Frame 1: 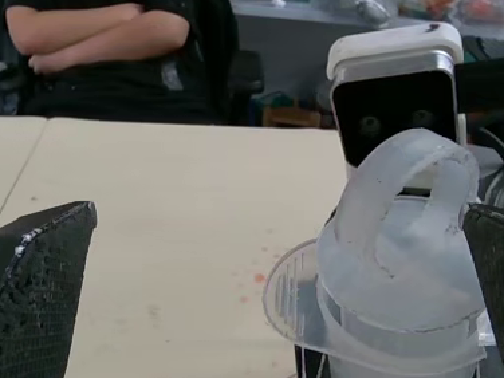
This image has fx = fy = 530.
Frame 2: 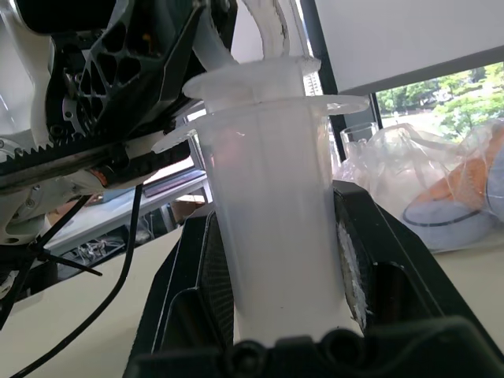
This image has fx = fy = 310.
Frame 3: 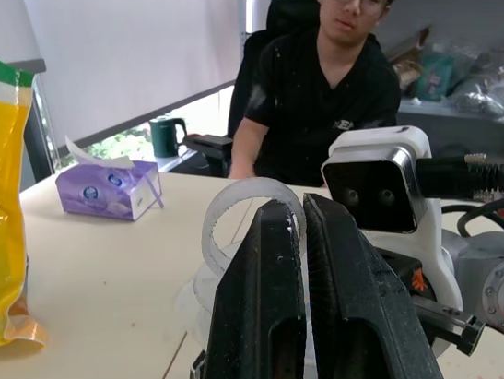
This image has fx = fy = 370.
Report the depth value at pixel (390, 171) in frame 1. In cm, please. The depth is 11.8 cm.
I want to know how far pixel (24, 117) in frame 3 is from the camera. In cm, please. Around 35.3 cm.
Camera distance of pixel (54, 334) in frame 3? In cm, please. Somewhere near 35.0 cm.
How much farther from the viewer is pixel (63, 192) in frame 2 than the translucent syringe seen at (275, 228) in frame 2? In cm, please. About 12.4 cm.
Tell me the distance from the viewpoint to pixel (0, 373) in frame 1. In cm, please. The depth is 6.3 cm.
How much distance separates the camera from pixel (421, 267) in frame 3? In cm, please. Pixel (421, 267) in frame 3 sits about 16.5 cm away.
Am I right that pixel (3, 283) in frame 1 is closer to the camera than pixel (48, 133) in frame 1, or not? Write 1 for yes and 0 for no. 1
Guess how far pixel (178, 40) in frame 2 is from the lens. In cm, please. I'd estimate 7.2 cm.
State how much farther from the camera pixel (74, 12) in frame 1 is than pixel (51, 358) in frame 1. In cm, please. 97.5 cm, approximately.
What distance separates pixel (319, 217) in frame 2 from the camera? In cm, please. About 7.8 cm.
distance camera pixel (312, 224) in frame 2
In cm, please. It's about 7.8 cm away.
